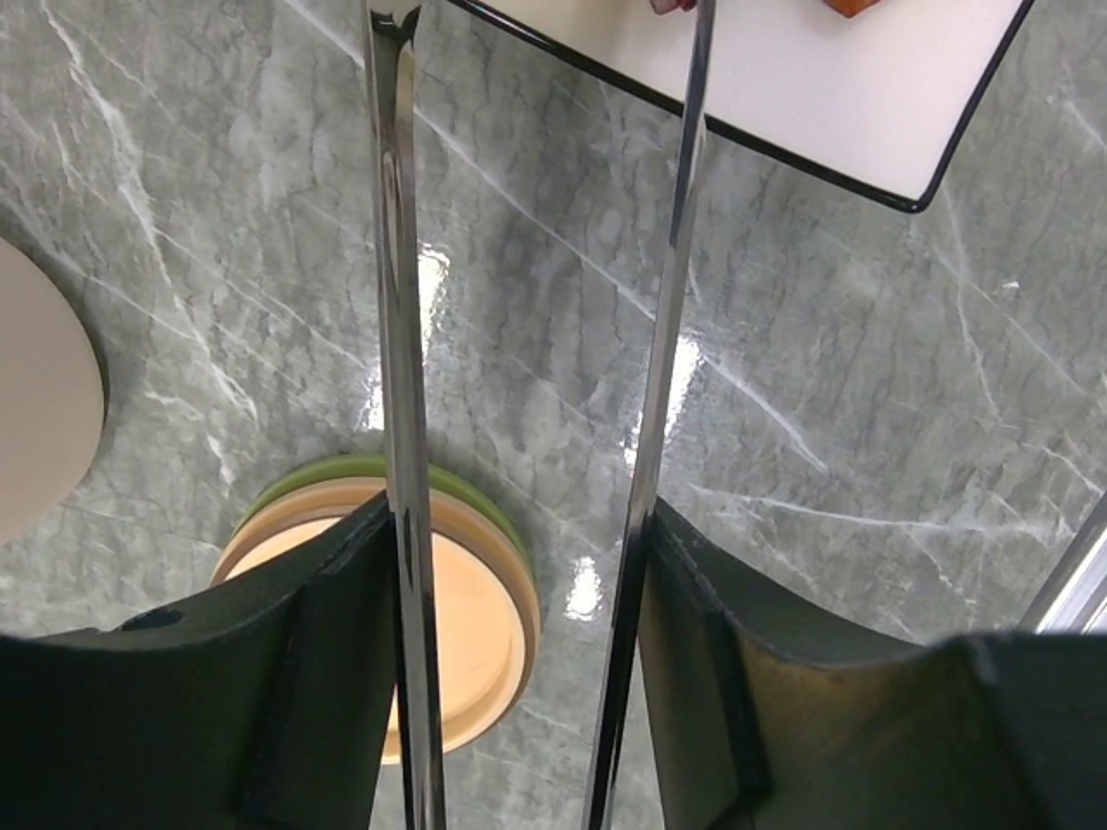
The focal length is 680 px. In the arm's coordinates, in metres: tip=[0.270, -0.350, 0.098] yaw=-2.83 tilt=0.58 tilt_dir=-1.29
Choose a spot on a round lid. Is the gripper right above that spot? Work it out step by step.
Round lid: pixel (52, 388)
Going straight down, the gripper lands at: (531, 396)
Error right in the picture ≈ -0.140 m
Error up in the picture ≈ 0.010 m
Picture right, in the arm's axes = (cos(yaw), sin(yaw)) = (cos(-2.83), sin(-2.83)) = (-0.952, -0.307)
Picture up, in the arm's axes = (-sin(yaw), cos(yaw)) = (0.307, -0.952)
Move = error right · picture right + error up · picture up = -0.140 · (-0.952, -0.307) + 0.010 · (0.307, -0.952) = (0.136, 0.033) m
New position = tip + move = (0.270, -0.350) + (0.136, 0.033) = (0.406, -0.317) m
Distance to move = √(0.136² + 0.033²) = 0.140 m
Lined up (within 0.02 m)? 0.140 ≥ 0.02, so no
